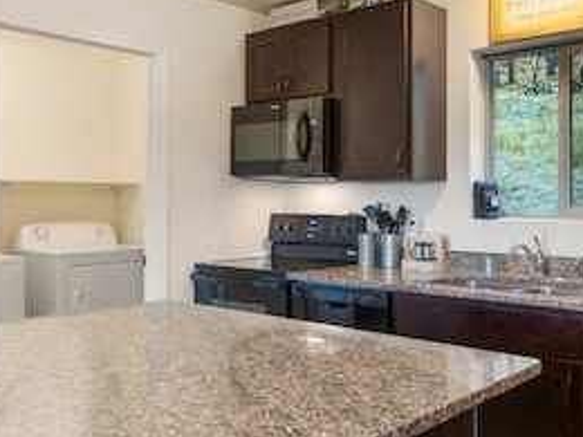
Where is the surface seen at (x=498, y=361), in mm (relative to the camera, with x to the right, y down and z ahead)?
(440, 303, 1367)

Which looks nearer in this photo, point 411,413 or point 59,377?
point 411,413

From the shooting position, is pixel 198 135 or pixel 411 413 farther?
pixel 198 135

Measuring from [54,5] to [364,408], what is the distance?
2873 millimetres

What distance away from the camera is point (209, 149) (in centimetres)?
398

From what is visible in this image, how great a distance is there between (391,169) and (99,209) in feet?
10.1

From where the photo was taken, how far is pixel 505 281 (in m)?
3.01

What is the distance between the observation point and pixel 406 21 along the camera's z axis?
3184 mm

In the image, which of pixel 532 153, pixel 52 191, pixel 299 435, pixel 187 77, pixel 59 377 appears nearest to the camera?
pixel 299 435

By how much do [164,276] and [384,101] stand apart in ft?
4.99

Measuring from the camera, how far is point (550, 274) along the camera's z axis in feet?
9.59

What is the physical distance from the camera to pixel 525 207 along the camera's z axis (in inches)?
126

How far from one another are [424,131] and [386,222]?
563 mm

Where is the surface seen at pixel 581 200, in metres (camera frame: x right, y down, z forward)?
(1.37, -0.08, 2.98)

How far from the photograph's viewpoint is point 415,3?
3.20 m

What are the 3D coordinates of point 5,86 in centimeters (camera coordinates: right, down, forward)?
(-189, -91, 502)

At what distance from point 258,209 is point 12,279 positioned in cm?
160

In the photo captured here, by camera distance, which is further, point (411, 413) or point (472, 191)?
point (472, 191)

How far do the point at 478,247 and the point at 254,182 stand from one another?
1541 millimetres

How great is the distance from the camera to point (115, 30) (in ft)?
11.7

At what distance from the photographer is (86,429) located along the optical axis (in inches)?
42.9

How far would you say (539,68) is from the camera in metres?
3.14

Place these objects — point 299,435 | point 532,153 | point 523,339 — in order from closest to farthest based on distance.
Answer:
point 299,435, point 523,339, point 532,153
